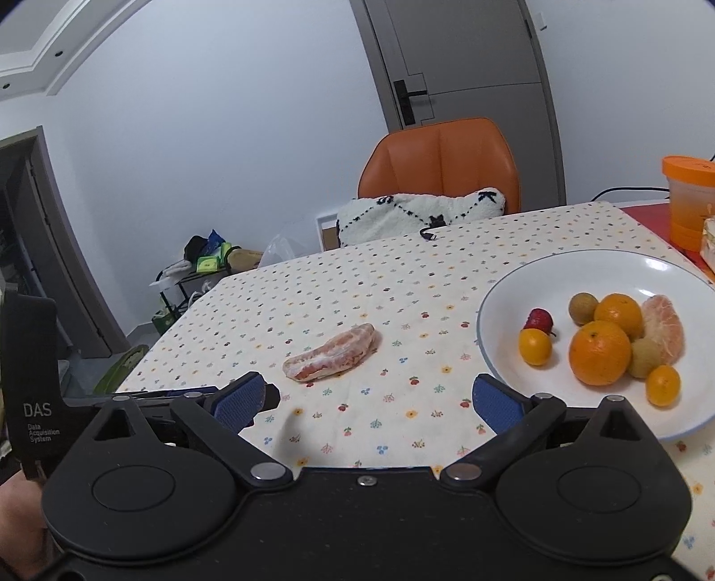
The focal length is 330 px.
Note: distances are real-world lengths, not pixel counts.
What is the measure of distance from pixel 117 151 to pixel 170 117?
1.792 ft

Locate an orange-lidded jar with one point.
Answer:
(688, 201)

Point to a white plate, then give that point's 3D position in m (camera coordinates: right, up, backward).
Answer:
(514, 286), at (0.118, 0.007, -0.251)

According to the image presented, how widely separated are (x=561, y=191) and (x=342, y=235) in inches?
51.77

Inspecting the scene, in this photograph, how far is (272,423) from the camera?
0.778ft

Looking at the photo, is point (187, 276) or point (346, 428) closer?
point (346, 428)

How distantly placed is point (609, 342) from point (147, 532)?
0.713ft

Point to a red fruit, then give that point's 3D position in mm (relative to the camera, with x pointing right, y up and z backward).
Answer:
(540, 320), at (123, -17, -216)

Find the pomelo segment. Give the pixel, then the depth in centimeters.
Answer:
(332,353), 26.6 centimeters

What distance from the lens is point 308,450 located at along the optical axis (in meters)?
0.20

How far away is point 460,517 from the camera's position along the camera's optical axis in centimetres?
4.4

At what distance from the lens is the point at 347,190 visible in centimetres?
167.8

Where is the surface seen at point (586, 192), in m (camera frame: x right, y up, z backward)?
(1.022, 0.484, -1.268)

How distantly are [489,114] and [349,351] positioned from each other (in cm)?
158.5

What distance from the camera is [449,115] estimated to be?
142.3cm

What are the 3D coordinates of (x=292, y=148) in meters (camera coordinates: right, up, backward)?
(-0.389, 0.769, -1.594)

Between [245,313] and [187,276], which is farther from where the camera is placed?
[187,276]

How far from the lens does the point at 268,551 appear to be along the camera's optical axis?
0.120ft

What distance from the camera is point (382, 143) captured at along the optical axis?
93.8 cm

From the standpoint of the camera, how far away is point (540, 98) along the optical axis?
4.265ft
